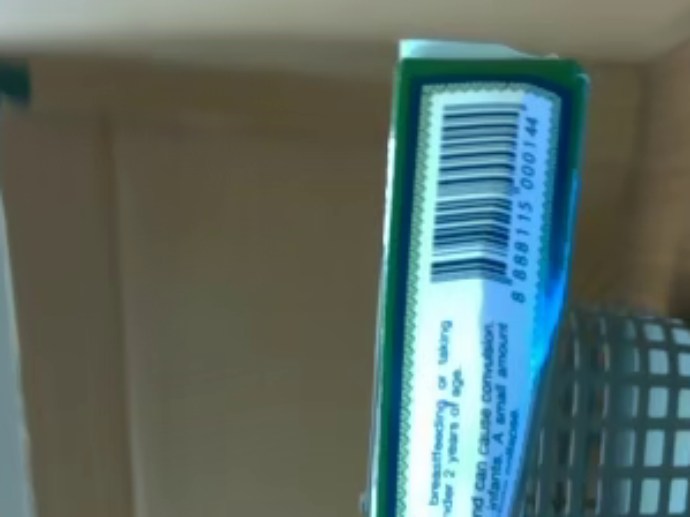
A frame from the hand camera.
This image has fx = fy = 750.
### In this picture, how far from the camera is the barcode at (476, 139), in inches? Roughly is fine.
3 in

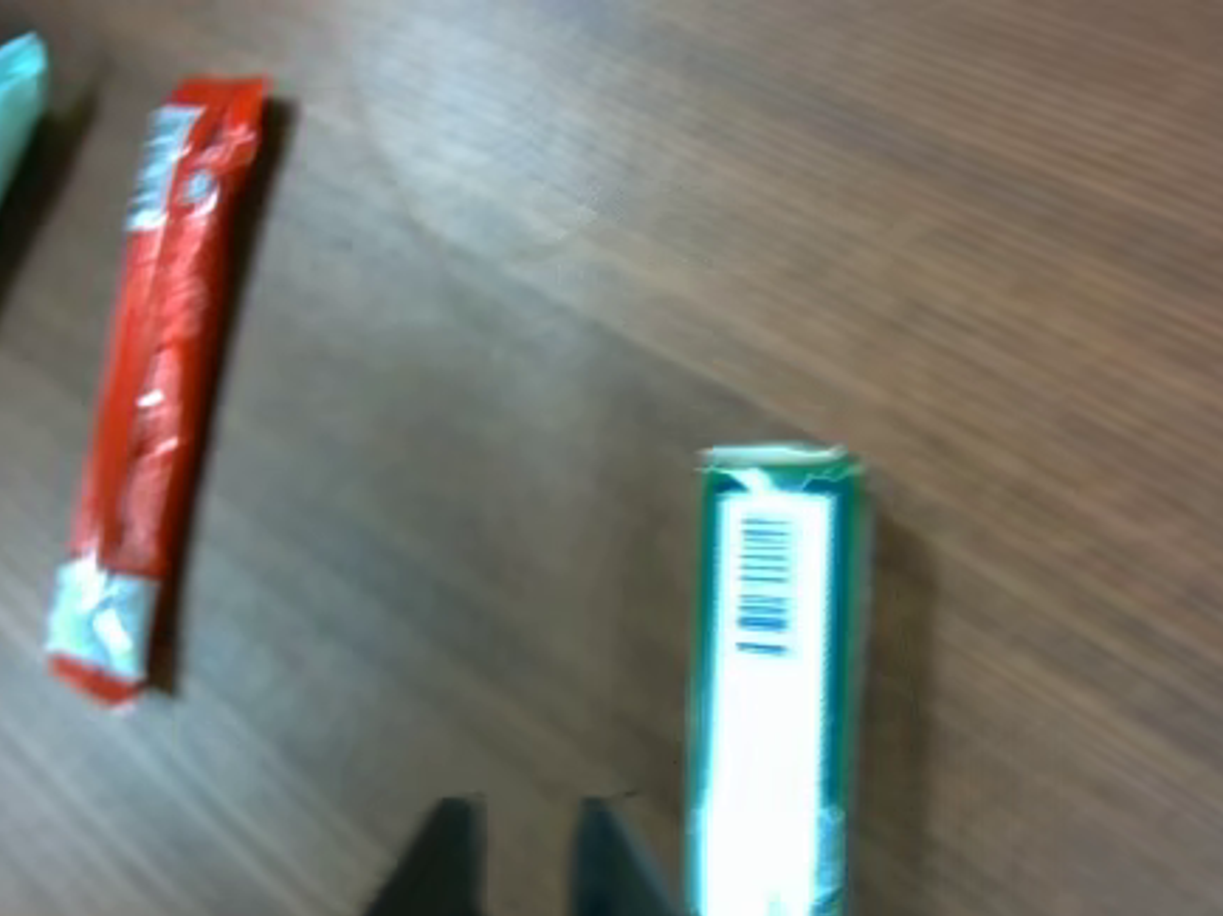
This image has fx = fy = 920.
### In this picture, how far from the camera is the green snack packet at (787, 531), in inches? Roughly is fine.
6 in

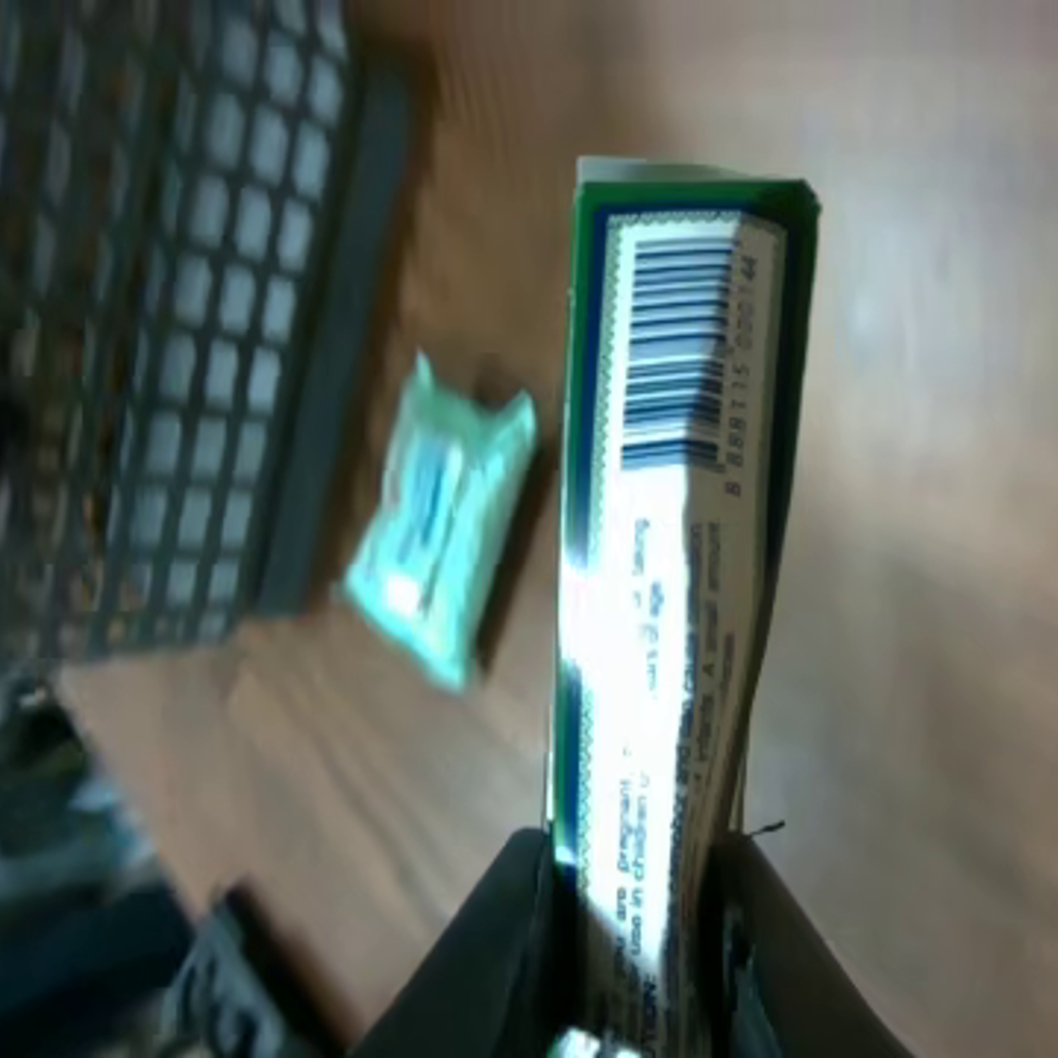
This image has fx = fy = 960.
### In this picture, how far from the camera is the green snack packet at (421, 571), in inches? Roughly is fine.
16 in

